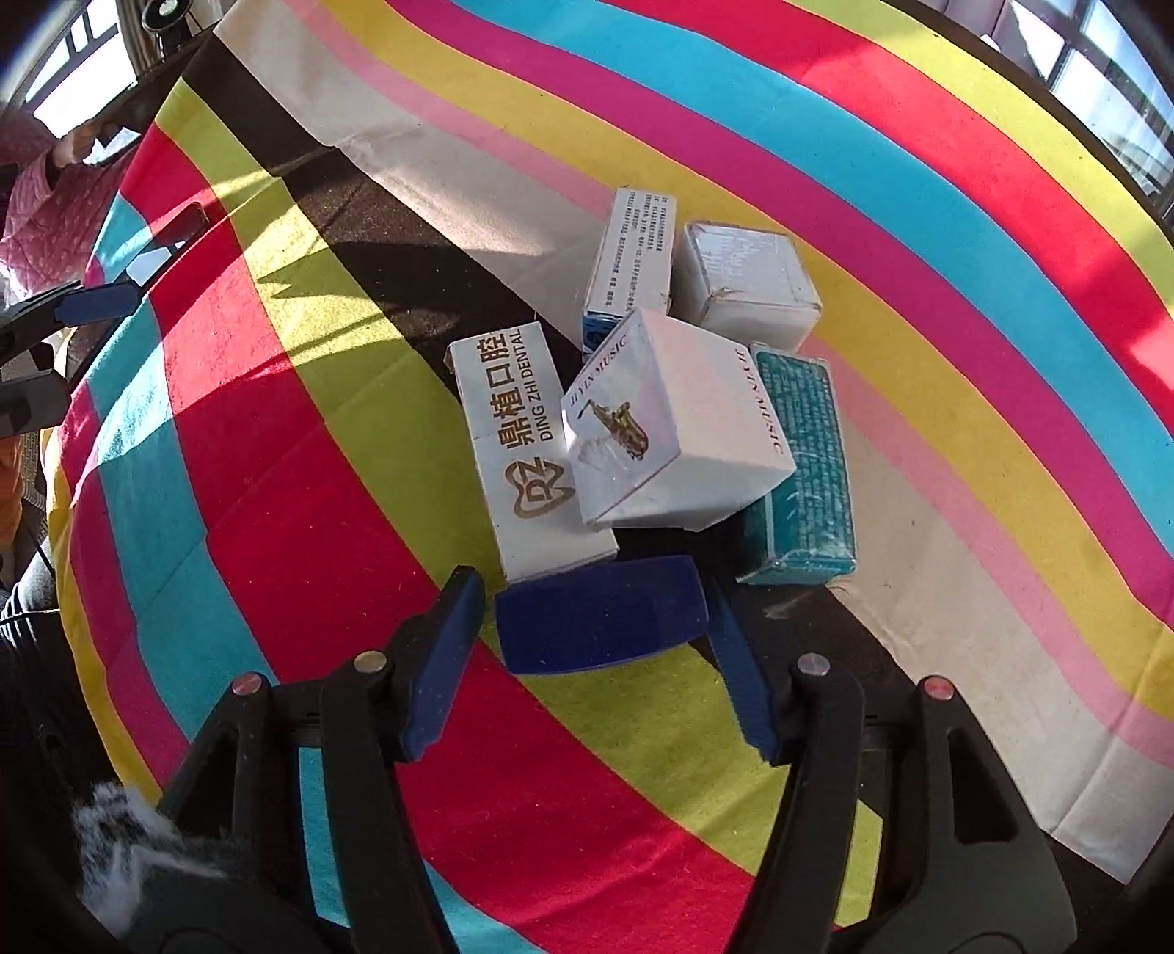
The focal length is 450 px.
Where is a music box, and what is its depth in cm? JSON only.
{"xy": [661, 426], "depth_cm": 9.1}
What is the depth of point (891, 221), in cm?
17.8
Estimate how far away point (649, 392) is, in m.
0.095
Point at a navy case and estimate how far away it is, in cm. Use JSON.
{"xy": [602, 613], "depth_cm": 9.7}
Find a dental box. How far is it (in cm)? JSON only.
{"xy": [514, 448], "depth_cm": 12.4}
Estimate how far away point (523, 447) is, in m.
0.124
